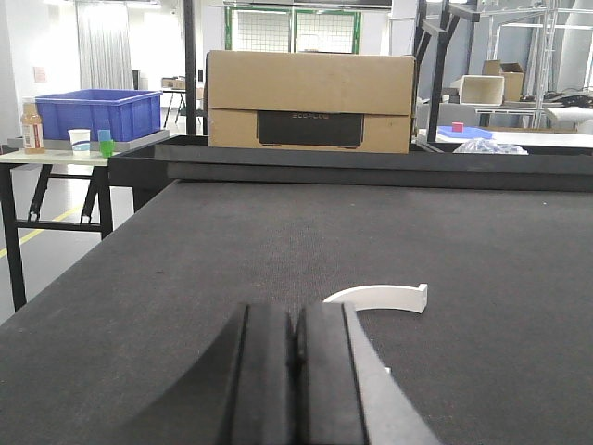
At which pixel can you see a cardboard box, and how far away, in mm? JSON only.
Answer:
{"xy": [310, 97], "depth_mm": 1039}

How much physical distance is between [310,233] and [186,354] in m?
0.356

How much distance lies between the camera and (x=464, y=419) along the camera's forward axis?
339mm

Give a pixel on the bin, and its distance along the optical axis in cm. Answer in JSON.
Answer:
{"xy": [94, 113], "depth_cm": 164.8}

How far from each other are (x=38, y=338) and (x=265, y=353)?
0.424m

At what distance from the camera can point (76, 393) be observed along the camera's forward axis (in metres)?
0.359

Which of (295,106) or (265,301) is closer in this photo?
(265,301)

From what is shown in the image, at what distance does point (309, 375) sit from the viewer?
0.272 ft

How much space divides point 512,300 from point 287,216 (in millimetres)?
398

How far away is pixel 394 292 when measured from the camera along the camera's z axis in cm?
49.7

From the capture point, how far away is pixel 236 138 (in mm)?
1065

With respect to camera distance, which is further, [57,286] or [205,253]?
[205,253]

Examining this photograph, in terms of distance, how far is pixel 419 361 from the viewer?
1.338 feet

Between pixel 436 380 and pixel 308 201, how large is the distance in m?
0.557

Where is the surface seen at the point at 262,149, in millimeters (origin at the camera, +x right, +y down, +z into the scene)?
(-54, -115, 1043)

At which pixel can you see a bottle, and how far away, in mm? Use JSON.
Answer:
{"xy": [32, 125], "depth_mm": 1557}

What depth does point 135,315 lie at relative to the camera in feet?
1.559

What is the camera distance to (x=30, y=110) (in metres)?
1.578

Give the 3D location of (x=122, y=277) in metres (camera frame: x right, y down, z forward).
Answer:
(-0.200, 0.095, 0.566)

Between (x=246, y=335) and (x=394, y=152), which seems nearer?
(x=246, y=335)
